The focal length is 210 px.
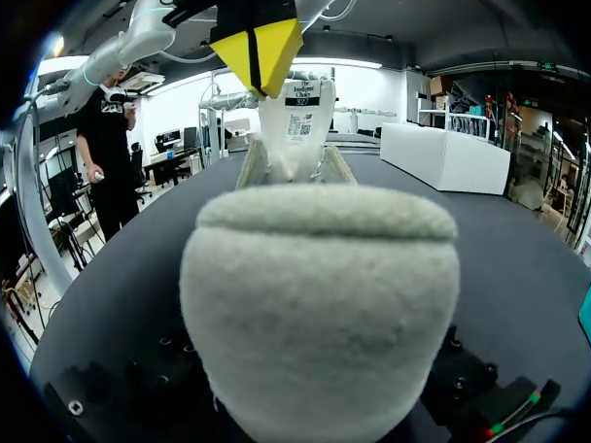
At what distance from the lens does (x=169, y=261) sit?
208mm

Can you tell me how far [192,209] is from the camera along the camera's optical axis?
1.132 feet

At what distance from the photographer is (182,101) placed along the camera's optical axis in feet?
12.404

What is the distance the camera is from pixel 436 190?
383 mm

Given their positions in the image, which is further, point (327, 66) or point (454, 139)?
point (327, 66)

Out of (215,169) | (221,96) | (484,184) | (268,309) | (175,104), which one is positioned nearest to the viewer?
(268,309)

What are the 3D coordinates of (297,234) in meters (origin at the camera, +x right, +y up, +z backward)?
(0.001, -0.003, -0.043)

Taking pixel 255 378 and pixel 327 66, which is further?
pixel 327 66

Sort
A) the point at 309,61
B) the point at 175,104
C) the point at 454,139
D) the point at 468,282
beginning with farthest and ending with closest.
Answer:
the point at 175,104 > the point at 309,61 > the point at 454,139 > the point at 468,282

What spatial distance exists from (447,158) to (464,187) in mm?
103

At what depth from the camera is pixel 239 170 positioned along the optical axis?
60.1cm

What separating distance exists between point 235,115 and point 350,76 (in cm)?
257.1

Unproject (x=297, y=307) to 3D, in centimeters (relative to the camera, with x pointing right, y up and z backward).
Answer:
(0.0, -1.7, -3.8)

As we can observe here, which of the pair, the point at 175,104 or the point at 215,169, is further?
the point at 175,104

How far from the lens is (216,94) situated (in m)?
1.501

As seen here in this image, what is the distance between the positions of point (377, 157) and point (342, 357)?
814mm

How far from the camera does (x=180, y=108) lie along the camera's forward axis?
3.839 metres

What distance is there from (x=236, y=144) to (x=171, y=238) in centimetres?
419.8

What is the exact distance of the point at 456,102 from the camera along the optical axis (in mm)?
2304

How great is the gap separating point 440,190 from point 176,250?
1.720ft

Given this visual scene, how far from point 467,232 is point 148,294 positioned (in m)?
0.414

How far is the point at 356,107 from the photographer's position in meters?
3.690

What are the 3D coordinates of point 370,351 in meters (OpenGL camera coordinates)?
(0.016, -0.028, -0.036)
